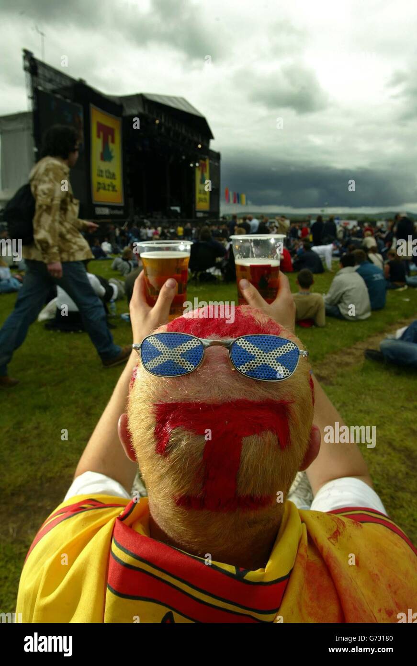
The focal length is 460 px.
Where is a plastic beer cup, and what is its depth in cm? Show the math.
Position in the image: (259, 262)
Edges: (255, 234), (266, 302)
Span in the image = √((266 - 255)² + (302 - 234)²) = 69 px
Real span ≈ 10.7 cm
Depth = focal length × real span / span in the image = 460 × 10.7 / 69 = 71.3 cm
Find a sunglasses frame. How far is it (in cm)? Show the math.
Position in the image: (218, 344)
Edges: (131, 347), (307, 355)
Span in the image = √((307 - 131)² + (355 - 347)²) = 176 px
Real span ≈ 15.7 cm
Depth = focal length × real span / span in the image = 460 × 15.7 / 176 = 41.0 cm
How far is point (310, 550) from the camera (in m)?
0.42
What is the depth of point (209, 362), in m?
0.40
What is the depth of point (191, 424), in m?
0.36
